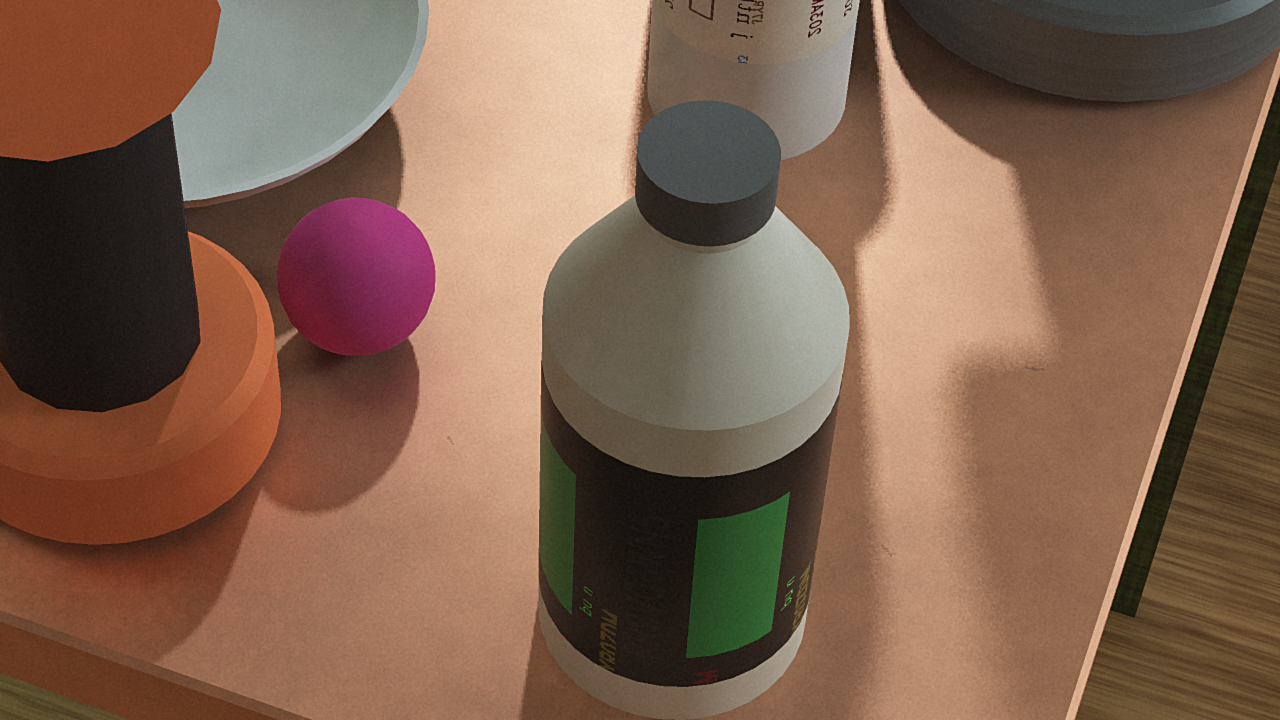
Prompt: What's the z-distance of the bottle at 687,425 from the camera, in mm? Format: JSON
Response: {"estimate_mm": 565}

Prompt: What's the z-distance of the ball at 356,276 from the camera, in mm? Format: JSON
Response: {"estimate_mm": 693}

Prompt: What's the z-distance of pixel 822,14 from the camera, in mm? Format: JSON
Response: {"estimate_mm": 740}

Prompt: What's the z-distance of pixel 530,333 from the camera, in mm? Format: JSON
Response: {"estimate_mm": 732}

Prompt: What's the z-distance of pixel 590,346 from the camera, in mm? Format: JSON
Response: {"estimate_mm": 569}

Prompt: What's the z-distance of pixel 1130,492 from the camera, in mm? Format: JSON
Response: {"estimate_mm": 704}

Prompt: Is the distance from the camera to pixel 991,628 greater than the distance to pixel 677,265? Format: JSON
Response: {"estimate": true}

